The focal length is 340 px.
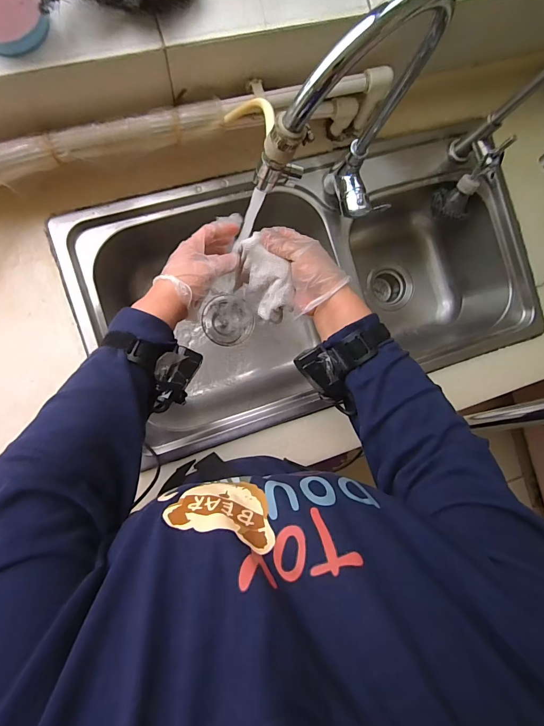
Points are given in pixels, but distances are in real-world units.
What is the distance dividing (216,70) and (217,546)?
0.526 m

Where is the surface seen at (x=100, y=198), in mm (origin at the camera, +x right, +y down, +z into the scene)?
(-279, -267, 549)

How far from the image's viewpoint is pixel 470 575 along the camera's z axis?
0.762 feet

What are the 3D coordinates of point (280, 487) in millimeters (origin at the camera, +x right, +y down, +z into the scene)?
(7, 109, 307)

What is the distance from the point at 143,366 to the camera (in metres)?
0.362

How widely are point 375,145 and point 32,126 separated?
534 mm

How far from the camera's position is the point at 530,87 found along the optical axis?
1.483ft

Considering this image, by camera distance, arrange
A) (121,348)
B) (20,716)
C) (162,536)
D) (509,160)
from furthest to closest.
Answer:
(509,160) > (121,348) > (162,536) > (20,716)

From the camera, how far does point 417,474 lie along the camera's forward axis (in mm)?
344

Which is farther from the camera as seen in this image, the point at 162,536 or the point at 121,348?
the point at 121,348

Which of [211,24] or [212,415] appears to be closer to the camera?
[211,24]

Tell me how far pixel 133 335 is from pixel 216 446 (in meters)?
0.241

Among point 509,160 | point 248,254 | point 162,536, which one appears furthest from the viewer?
point 509,160

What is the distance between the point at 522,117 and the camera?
63.9 cm

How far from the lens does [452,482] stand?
0.318m

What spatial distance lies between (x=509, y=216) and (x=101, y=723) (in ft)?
2.662

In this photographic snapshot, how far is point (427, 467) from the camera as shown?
341mm

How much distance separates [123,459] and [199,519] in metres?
0.111

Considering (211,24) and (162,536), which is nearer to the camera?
(162,536)

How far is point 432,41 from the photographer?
302 mm

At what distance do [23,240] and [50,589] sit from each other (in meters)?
0.484

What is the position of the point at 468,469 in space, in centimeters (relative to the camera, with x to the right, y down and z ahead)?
(18.0, 9.8, 32.2)

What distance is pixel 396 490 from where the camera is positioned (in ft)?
1.162
